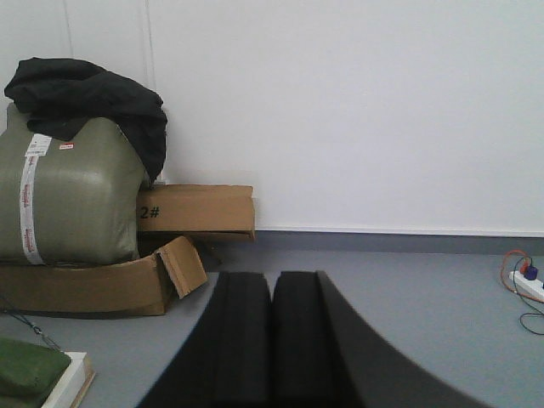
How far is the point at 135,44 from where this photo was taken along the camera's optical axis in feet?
5.880

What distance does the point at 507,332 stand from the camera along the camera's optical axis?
151.1 cm

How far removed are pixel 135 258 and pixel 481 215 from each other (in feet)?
5.082

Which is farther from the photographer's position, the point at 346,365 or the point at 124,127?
the point at 124,127

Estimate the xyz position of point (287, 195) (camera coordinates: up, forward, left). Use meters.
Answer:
(-0.020, 1.995, -0.074)

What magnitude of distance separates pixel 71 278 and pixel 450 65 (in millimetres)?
1688

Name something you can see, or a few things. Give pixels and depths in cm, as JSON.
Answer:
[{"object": "wall", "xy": [357, 110], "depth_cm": 184.6}]

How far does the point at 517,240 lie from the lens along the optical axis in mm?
2008

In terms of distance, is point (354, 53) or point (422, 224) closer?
point (354, 53)

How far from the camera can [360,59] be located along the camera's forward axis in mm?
1774

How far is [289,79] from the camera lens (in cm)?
181.5

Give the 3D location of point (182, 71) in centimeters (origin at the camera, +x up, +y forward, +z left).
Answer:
(51.6, 182.4, 38.8)

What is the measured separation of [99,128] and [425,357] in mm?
1410

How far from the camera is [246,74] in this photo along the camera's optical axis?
1815mm

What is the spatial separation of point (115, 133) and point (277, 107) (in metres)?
0.686

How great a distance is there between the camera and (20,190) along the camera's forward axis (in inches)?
56.71

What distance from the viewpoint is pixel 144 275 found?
150.8cm

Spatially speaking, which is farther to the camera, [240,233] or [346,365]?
[240,233]
